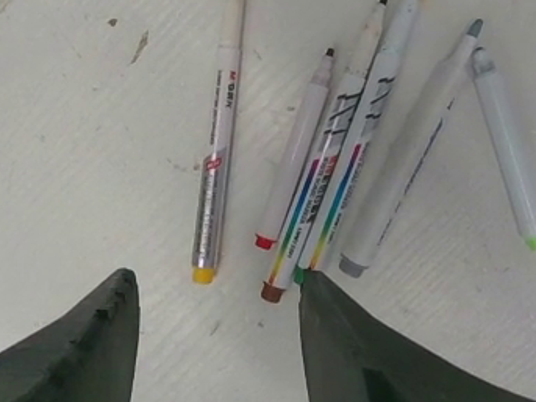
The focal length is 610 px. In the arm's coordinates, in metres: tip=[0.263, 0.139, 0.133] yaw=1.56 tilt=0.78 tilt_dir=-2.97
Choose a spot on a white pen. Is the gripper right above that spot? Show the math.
White pen: pixel (413, 144)
Going straight down, the gripper lands at: (268, 224)
Gap right in the picture ~ 0.058 m
Gap up in the picture ~ 0.034 m
Picture right, in the arm's axes = (cos(yaw), sin(yaw)) = (cos(1.56), sin(1.56)) = (0.011, 1.000)
Picture up, in the arm's axes = (-sin(yaw), cos(yaw)) = (-1.000, 0.011)
Move = gap right * picture right + gap up * picture up = 0.058 * (0.011, 1.000) + 0.034 * (-1.000, 0.011) = (-0.033, 0.058) m
New position = tip + move = (0.263, 0.139) + (-0.033, 0.058) = (0.230, 0.197) m
Distance to move = sqrt((-0.033)**2 + 0.058**2) = 0.067 m
Lined up (within 0.02 m)? 0.067 >= 0.02, so no
